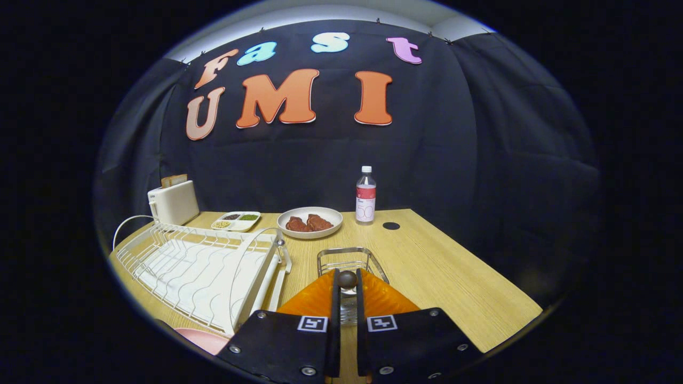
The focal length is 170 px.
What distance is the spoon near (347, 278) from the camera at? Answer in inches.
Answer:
4.9 in
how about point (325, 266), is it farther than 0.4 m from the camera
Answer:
nope
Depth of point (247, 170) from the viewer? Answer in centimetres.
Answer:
61.6 cm
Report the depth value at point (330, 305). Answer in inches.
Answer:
3.5 in
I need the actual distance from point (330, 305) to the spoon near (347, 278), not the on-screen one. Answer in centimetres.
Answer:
3.7 cm
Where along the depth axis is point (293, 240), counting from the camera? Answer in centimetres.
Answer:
40.3 cm
